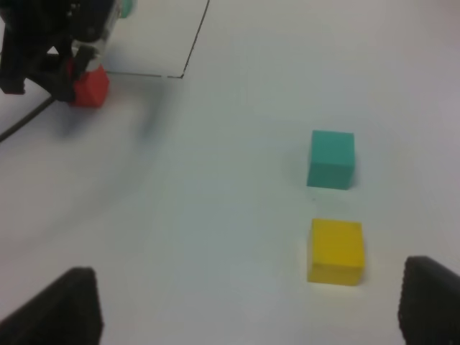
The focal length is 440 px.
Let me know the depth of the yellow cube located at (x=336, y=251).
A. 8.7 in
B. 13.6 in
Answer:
B. 13.6 in
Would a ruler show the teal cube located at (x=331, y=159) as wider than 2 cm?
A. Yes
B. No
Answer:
A. Yes
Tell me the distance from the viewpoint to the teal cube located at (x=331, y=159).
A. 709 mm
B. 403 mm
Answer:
B. 403 mm
